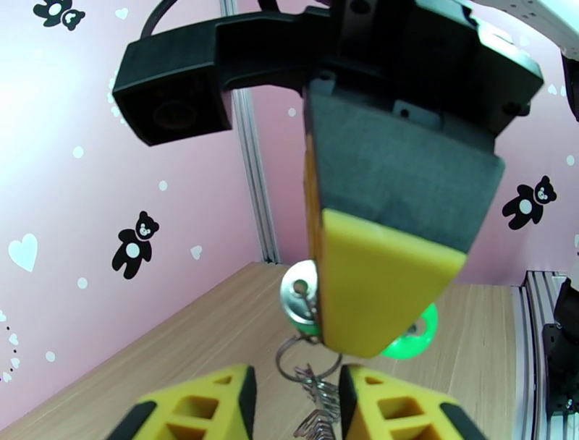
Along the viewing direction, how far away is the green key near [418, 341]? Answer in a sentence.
In this image, the depth of the green key near [418, 341] is roughly 3.1 inches.
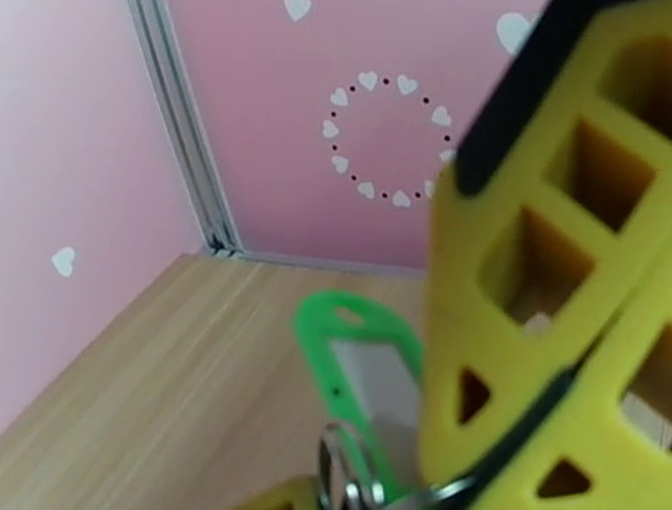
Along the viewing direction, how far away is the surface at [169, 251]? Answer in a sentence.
In this image, the depth of the surface at [169, 251] is roughly 32.2 inches.
